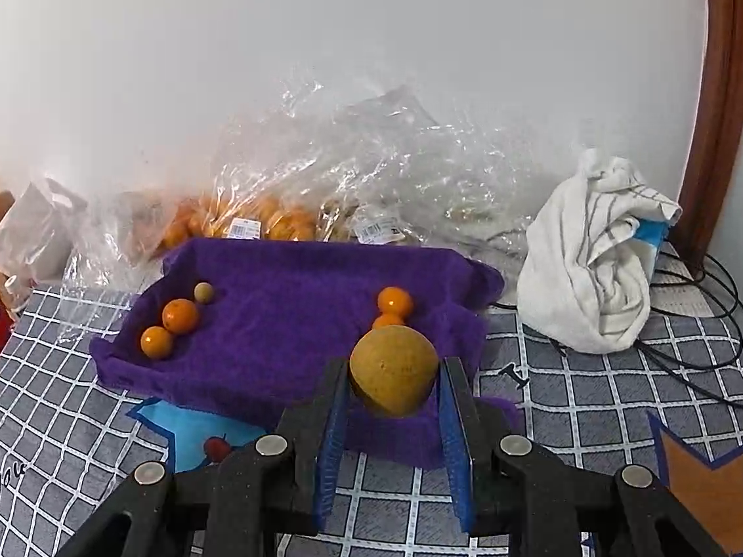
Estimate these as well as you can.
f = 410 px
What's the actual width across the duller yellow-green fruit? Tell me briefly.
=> 2.6 centimetres, roughly.
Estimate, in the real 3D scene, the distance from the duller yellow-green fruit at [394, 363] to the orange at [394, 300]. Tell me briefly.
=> 26.6 centimetres or so.
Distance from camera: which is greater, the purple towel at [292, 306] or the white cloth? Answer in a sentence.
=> The purple towel lies farther out.
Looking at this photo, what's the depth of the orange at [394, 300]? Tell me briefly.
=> Depth: 37.9 centimetres.
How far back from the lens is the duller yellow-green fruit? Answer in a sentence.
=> That's 11.2 centimetres.
